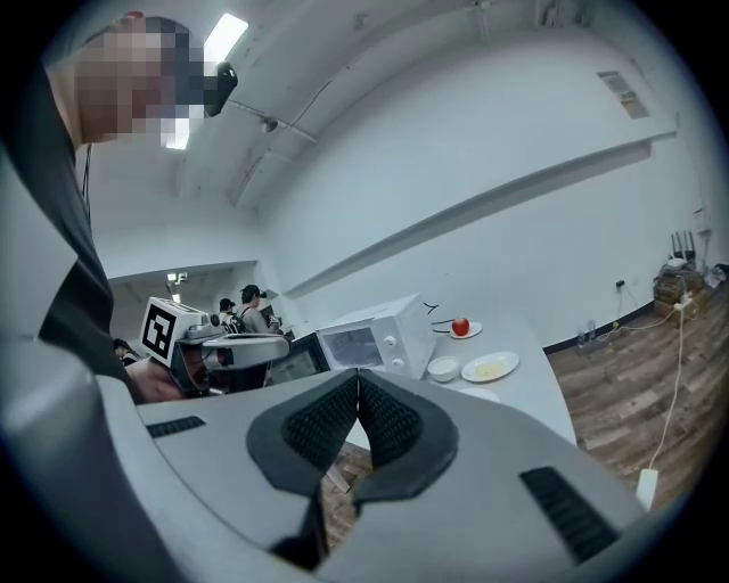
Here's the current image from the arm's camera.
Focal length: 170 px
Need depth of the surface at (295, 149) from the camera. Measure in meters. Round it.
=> 1.8
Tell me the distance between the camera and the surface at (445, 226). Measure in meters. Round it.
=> 1.4
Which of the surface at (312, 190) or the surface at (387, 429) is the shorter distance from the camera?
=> surface at (387, 429)
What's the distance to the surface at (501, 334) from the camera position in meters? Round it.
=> 0.6
